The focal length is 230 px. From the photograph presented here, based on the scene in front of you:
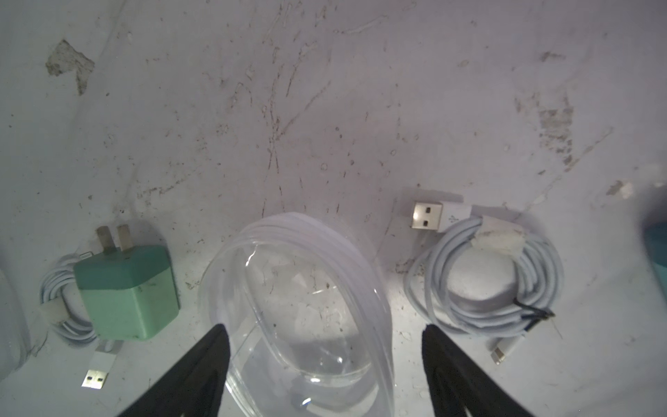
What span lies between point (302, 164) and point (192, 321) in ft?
0.40

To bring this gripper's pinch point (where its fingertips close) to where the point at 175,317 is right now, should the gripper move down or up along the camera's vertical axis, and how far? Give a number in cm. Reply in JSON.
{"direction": "down", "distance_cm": 2.0}

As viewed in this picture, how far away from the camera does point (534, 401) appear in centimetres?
12.3

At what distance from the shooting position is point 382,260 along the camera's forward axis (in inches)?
4.90

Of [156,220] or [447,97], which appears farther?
[156,220]

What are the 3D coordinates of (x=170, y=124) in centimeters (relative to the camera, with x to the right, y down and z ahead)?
(-8.9, -4.3, 13.2)

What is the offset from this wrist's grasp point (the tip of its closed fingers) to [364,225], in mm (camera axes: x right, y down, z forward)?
(19, -41, 27)

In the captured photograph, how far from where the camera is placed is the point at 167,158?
5.38 inches

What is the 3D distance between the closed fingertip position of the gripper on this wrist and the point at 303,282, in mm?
42

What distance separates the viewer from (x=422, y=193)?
115mm

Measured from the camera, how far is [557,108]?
0.10m

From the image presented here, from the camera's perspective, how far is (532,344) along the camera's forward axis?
0.12m

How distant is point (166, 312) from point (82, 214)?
0.09 metres

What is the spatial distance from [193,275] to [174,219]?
34mm

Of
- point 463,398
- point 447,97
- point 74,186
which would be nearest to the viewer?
point 463,398

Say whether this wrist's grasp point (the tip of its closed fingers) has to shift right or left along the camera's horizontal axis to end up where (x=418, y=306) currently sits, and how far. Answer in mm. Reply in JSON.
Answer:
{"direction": "right", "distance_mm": 48}

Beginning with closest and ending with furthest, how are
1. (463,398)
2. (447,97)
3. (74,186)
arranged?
(463,398), (447,97), (74,186)

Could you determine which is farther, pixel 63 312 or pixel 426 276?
pixel 63 312

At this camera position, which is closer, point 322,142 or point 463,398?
point 463,398

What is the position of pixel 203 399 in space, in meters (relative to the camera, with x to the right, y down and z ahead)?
(-0.041, 0.060, 0.077)

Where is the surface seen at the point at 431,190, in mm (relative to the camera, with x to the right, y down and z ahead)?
(50, -7, 114)

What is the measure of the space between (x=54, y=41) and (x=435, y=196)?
0.751 ft

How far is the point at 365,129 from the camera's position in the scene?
0.11m

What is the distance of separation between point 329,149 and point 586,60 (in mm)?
110

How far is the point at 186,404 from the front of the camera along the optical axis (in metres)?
0.07

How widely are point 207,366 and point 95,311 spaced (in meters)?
0.11

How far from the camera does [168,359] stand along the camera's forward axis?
0.543 feet
